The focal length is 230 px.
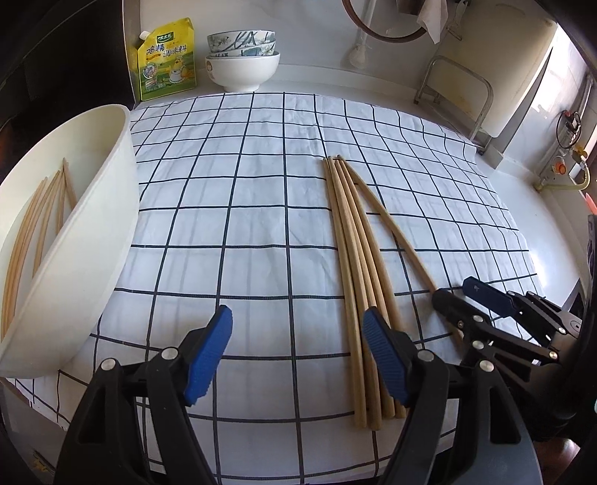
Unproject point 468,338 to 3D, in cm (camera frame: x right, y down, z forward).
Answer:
(10.3, 5.3, 10.1)

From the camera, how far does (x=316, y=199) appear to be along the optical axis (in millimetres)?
194

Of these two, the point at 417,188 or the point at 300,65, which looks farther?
the point at 300,65

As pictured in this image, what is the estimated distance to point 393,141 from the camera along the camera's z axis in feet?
0.937

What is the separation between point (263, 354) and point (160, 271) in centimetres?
9.3

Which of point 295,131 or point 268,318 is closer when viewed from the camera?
point 268,318

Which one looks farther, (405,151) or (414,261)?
(405,151)

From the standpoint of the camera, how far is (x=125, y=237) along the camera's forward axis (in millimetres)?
128

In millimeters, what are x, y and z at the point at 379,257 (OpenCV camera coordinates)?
(63, 5, 168)

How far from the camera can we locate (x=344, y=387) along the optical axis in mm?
117

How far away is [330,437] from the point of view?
0.323 feet

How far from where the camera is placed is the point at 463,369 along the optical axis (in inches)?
2.51

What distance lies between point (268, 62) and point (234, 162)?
0.748ft

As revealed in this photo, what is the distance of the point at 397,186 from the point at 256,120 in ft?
0.644

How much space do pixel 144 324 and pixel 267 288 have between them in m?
0.089

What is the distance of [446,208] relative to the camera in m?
0.221

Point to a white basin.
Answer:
(93, 243)

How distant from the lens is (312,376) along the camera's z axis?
119 millimetres
